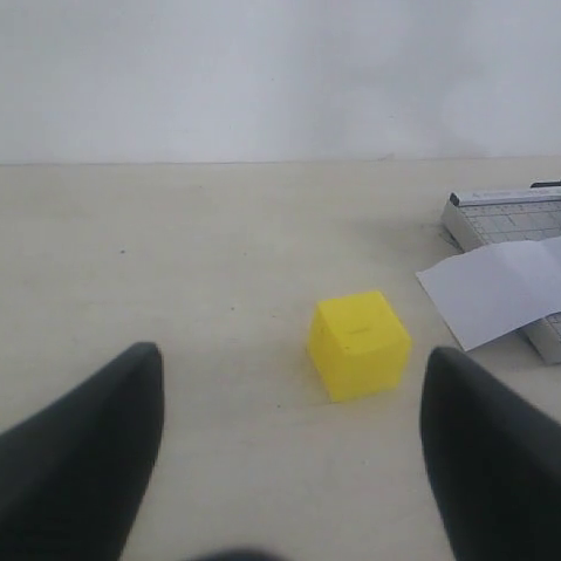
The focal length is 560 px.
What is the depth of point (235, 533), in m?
0.39
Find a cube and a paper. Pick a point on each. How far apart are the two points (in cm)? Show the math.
Cube: pixel (360, 343), depth ≈ 44.4 cm
Paper: pixel (490, 291), depth ≈ 56.3 cm
Difference in the image plane ≈ 14.7 cm
Depth difference = 56.3 - 44.4 = 11.9 cm
Total distance = √(difference in the image plane² + depth difference²) = √(14.7² + 11.9²) = 18.9 cm
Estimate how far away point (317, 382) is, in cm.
48.8
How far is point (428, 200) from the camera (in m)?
0.72
